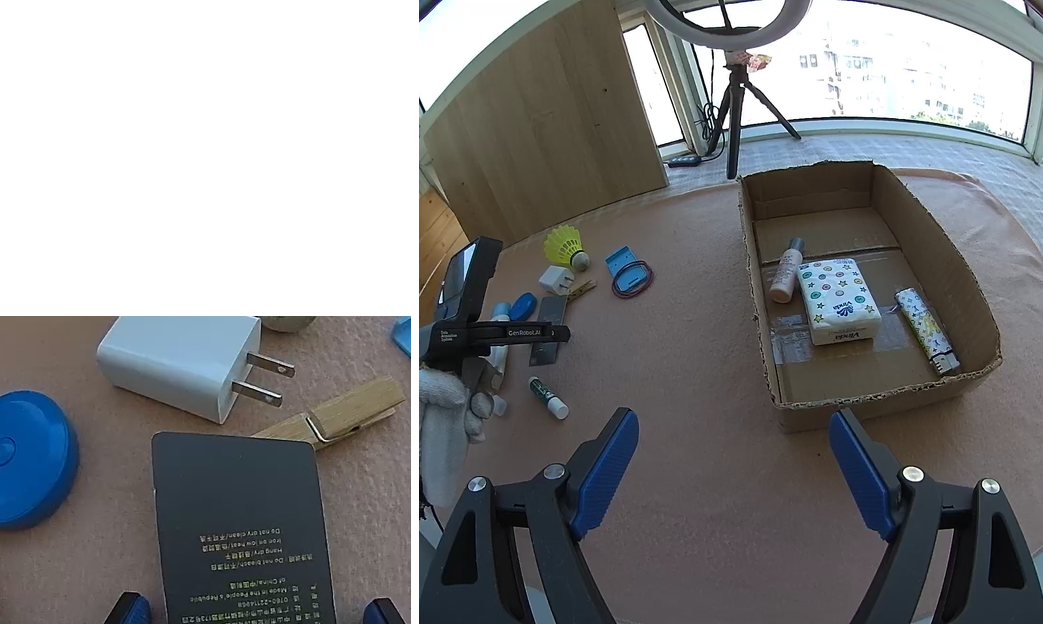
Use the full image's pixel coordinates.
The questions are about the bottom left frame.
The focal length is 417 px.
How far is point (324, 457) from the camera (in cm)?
13.9
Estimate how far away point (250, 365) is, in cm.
14.0
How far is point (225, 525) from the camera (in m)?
0.12
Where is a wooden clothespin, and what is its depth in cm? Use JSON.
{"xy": [341, 419], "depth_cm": 13.0}
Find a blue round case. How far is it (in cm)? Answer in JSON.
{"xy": [12, 459], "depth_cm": 12.1}
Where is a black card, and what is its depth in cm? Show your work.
Location: (248, 591)
Edge pixels: (164, 595), (331, 576)
Apparent span = √((331 − 164)² + (595 − 576)²) = 168 px
Physical span ≈ 4.9 cm
Distance = focal length × physical span / apparent span = 417 × 4.9 / 168 = 12.2 cm
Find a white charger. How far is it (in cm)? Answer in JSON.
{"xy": [181, 355], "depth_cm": 12.4}
